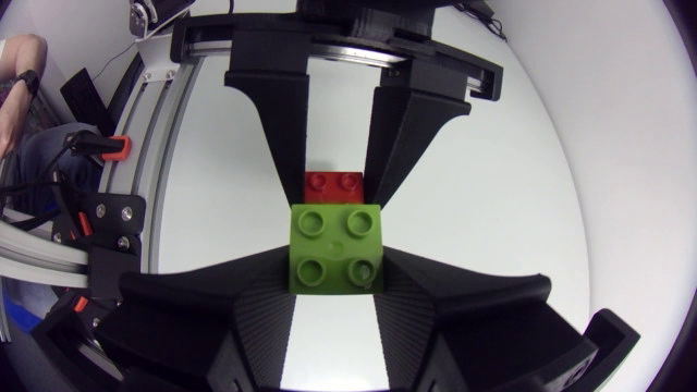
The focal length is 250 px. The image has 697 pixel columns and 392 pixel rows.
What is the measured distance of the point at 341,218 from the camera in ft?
0.290

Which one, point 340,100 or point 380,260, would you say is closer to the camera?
point 380,260

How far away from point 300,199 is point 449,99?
0.079 m

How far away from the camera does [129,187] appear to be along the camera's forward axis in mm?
185

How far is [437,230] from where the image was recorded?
11.57 inches

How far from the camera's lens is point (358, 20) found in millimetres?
71

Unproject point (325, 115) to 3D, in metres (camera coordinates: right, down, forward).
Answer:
(-0.019, -0.088, 0.317)

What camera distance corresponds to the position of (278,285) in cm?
7.0

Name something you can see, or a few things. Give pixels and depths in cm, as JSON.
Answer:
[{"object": "green brick", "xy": [337, 249], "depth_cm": 8.2}, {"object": "red brick", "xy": [334, 186], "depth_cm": 12.9}]

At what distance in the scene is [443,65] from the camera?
0.322 ft

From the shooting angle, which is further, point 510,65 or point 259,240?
point 510,65

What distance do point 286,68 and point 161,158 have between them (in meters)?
0.222

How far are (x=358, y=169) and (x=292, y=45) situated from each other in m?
0.227

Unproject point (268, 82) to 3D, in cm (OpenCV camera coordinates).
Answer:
(-2.4, -3.5, 7.8)

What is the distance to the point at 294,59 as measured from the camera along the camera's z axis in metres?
0.080

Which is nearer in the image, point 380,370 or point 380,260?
point 380,260

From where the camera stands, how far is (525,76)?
0.579 metres
